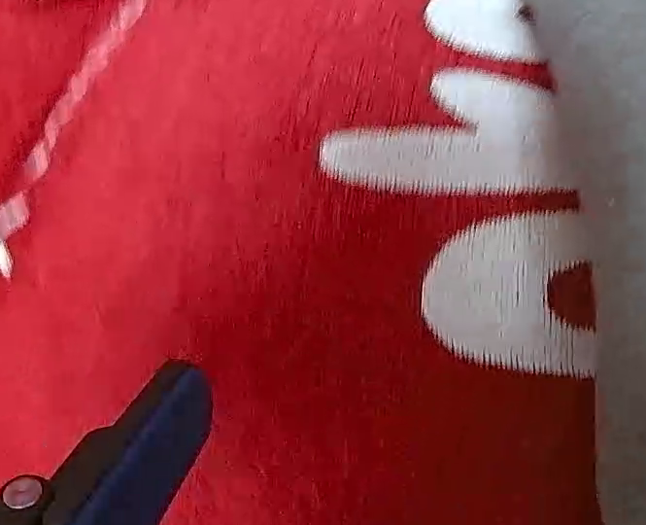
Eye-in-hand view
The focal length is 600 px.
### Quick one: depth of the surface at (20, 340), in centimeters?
Maybe 25.4 cm.

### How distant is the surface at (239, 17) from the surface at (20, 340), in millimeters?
They're about 192 mm apart.

